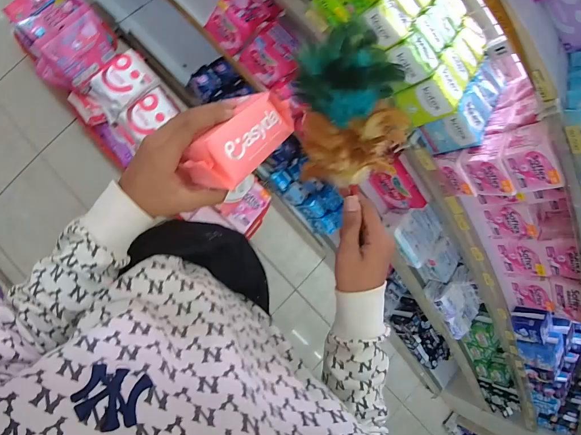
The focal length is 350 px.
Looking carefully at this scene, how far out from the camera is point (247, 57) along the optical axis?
0.830 m

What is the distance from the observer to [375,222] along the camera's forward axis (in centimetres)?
37.8

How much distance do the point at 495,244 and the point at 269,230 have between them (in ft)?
2.753

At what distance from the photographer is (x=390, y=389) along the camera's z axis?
1715mm

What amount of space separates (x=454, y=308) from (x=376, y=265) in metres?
0.901

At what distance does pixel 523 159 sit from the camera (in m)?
0.498

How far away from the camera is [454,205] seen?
0.715 m

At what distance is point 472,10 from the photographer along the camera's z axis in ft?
2.128

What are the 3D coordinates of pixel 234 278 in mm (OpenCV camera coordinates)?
(-77, 87, 488)

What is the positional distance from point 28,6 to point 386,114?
103.2 centimetres

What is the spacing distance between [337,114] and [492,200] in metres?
0.603

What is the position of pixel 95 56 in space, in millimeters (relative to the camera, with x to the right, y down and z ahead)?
(-532, -460, 796)

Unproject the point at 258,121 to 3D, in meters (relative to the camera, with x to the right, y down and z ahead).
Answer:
(-0.029, -0.093, 0.329)

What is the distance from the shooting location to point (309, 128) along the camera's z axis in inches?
13.53

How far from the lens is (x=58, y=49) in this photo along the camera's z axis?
73.0 centimetres

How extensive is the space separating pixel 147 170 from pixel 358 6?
0.462 metres

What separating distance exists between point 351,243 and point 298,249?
105.8 cm

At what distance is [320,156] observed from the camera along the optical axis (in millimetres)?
344
